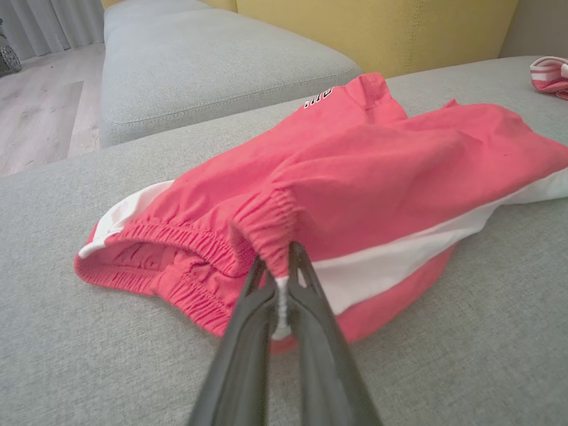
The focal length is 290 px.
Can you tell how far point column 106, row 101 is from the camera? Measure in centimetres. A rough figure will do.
57

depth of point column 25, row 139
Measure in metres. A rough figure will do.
1.29

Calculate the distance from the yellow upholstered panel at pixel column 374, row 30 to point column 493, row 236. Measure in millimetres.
605

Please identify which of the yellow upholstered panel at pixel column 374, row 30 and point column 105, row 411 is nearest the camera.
point column 105, row 411

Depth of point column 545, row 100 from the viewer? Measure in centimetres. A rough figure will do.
33

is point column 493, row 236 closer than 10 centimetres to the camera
nope

